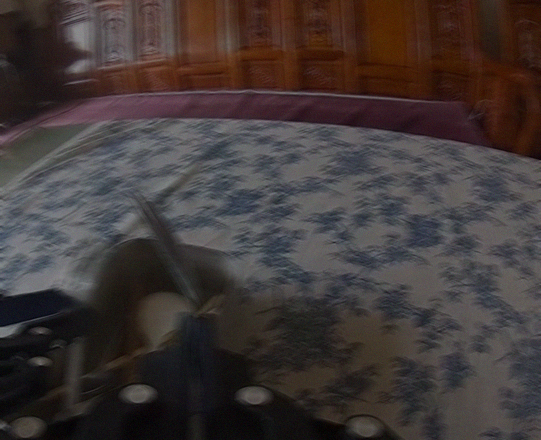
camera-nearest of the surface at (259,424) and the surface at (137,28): the surface at (259,424)
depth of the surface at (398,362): 26.1 centimeters
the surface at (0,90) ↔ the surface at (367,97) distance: 172.5 centimeters
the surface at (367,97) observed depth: 112.8 centimeters
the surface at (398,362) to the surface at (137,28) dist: 159.5 centimeters
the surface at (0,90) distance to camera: 134.3 centimeters
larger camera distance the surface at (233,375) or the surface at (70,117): the surface at (70,117)
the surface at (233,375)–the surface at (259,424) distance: 1.9 centimeters
